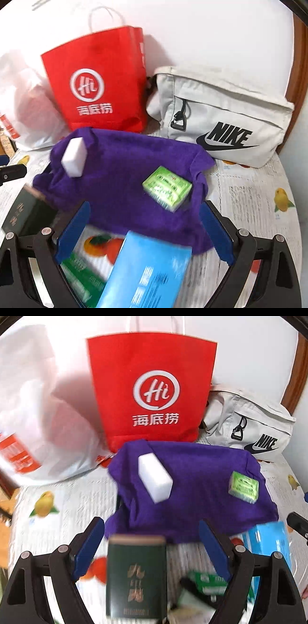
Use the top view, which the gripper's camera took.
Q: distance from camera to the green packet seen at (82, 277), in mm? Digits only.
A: 151
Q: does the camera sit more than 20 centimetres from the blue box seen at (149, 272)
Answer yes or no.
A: no
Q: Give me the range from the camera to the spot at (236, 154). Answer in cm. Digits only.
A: 28.4
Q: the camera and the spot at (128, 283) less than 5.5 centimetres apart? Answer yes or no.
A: no
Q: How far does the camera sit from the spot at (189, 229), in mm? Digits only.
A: 188
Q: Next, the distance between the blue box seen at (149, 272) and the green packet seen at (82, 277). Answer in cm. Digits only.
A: 13.2
